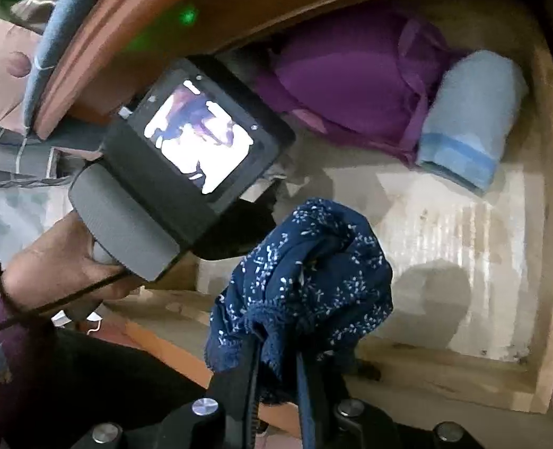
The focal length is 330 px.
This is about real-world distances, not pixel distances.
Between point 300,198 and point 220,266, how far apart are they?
0.394 feet

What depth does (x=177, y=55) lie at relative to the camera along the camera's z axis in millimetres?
181

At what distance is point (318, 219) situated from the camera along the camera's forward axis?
0.409 feet

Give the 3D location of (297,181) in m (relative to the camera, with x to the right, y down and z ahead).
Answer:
(0.019, -0.040, 0.300)

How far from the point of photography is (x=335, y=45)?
0.210m

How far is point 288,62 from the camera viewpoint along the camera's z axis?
0.736 ft

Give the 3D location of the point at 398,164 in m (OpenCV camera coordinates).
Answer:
(0.096, -0.049, 0.241)

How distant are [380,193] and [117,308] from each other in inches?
9.32

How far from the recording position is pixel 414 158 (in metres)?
0.222

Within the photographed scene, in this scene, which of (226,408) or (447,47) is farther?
(447,47)

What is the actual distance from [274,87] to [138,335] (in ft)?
0.698

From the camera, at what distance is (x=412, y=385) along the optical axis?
0.484 feet

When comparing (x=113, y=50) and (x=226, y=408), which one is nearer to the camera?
(x=226, y=408)

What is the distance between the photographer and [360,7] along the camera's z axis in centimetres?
20.2

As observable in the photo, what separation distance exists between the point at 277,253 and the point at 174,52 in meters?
0.148

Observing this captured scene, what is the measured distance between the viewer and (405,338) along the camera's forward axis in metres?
0.213

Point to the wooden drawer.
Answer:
[552,230]

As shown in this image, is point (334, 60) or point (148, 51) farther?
point (334, 60)
